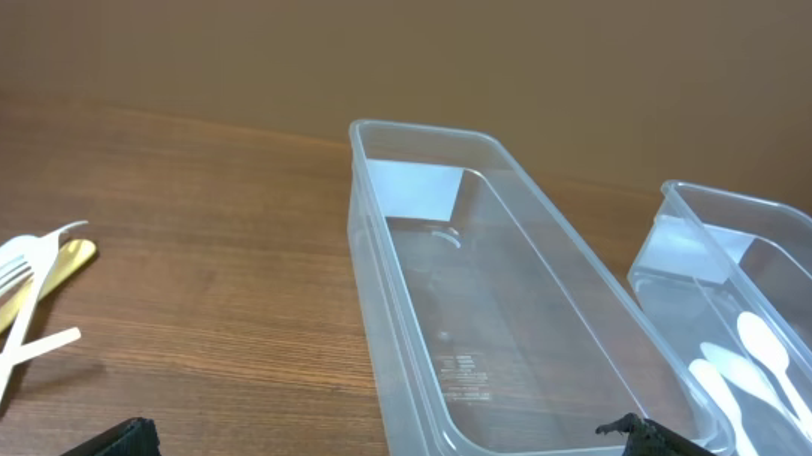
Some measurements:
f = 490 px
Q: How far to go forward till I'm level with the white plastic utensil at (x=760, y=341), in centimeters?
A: 25.8
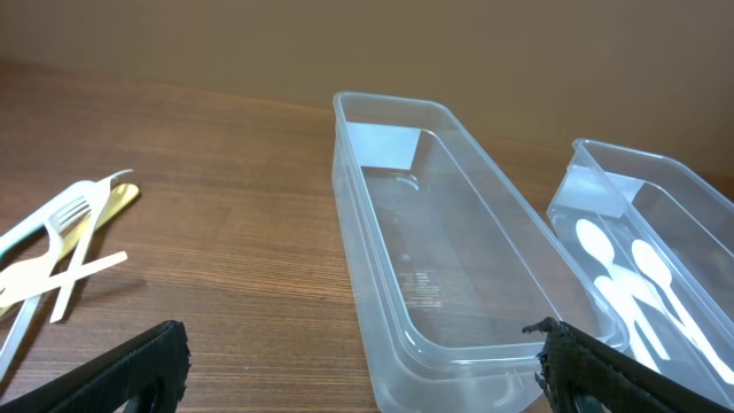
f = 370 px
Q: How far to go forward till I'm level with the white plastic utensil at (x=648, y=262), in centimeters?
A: 25.7
